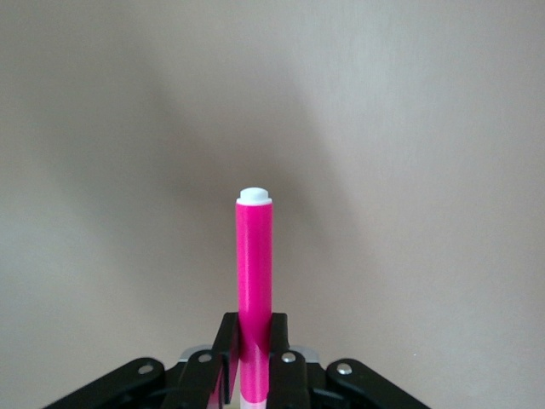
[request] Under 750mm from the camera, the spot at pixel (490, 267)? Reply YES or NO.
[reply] YES
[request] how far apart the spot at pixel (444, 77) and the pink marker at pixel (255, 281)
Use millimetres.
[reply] 256mm
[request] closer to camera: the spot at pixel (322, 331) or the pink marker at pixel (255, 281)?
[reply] the pink marker at pixel (255, 281)
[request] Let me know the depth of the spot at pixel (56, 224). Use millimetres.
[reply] 377mm
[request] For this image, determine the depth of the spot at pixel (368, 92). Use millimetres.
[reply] 294mm
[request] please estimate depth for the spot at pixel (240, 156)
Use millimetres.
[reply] 326mm
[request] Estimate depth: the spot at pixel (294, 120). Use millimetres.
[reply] 310mm
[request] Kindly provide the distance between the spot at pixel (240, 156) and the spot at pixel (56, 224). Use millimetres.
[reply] 234mm
